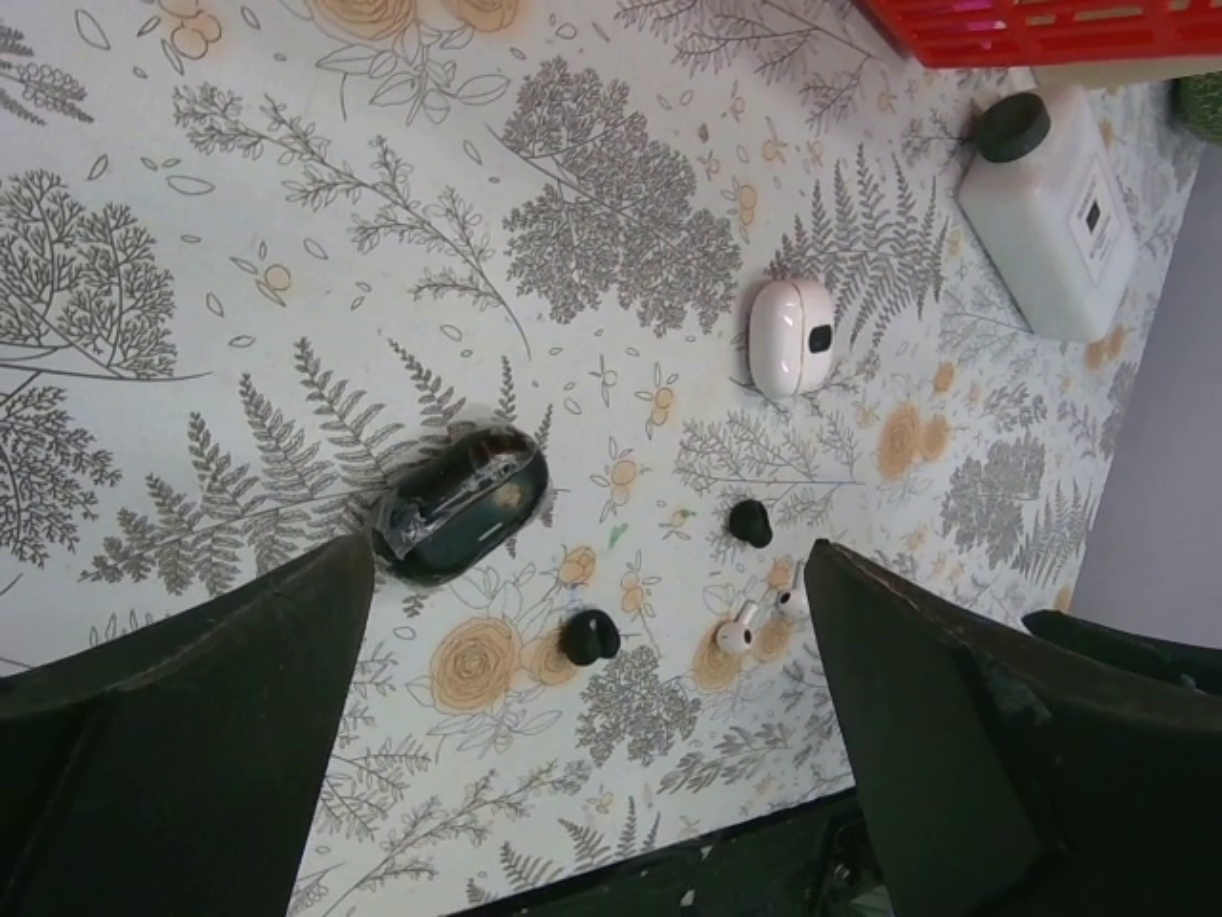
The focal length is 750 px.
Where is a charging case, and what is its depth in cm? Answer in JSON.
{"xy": [791, 335], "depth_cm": 33.0}
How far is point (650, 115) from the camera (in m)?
0.287
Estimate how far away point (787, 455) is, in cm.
38.4
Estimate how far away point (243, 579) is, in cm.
23.2
